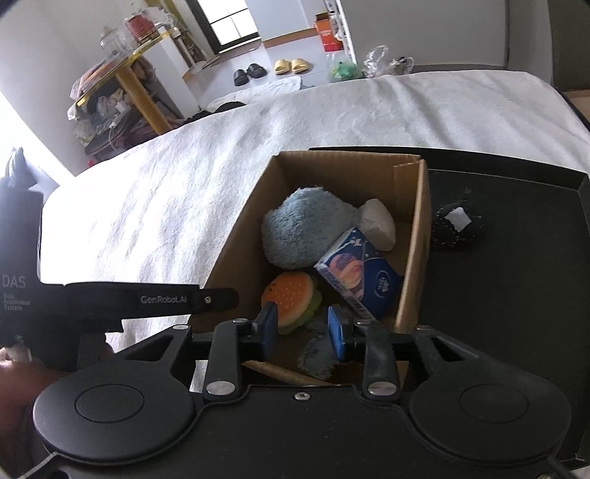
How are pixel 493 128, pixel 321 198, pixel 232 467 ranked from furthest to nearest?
pixel 493 128, pixel 321 198, pixel 232 467

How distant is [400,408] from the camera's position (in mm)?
50

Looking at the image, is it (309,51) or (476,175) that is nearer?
(476,175)

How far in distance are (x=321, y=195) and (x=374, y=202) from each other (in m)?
0.062

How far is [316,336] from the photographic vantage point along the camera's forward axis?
23.8 cm

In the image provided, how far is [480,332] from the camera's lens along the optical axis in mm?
205

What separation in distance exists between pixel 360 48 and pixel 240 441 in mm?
1512

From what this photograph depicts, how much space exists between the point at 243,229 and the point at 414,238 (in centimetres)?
14.2

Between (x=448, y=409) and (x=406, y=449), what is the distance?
15mm

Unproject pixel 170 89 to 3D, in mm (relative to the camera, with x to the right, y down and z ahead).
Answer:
(-828, -965, 1372)

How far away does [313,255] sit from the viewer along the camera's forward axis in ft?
0.751

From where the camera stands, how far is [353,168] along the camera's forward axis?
25.0 centimetres

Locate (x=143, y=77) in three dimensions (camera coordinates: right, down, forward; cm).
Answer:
(-86.8, -90.9, 110.6)

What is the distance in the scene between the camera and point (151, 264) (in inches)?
15.44

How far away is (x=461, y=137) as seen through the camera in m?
0.339

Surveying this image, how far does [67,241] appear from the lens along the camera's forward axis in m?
0.574

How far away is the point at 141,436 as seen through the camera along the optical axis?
36mm

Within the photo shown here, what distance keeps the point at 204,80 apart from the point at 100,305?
266.8cm

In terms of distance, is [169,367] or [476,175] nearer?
[169,367]

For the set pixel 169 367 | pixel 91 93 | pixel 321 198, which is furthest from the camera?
pixel 91 93

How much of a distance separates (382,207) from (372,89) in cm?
32.8

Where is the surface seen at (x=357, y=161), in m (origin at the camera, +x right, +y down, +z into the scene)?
(0.050, -0.076, 0.242)

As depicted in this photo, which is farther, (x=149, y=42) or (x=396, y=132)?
(x=149, y=42)
